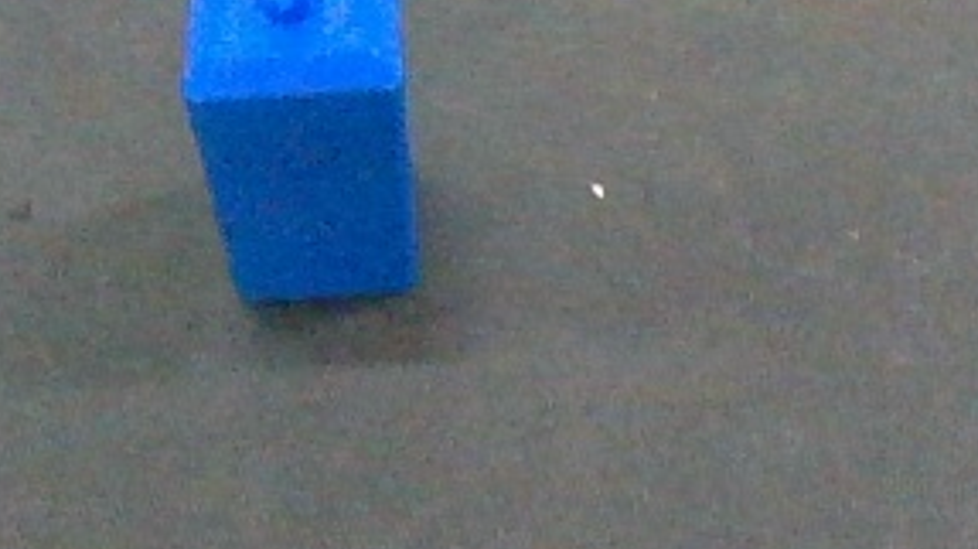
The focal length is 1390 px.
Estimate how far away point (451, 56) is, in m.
0.40
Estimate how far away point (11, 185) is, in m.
0.37
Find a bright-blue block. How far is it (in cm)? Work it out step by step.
Location: (291, 83)
Opposite edges: (194, 131), (402, 114)
Size in pixels = sqrt((402 - 194)^2 + (131 - 114)^2) = 209 px
True size ≈ 4.5 cm
Depth = focal length * true size / size in pixels = 1390 * 4.5 / 209 = 29.9 cm
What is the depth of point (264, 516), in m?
0.31
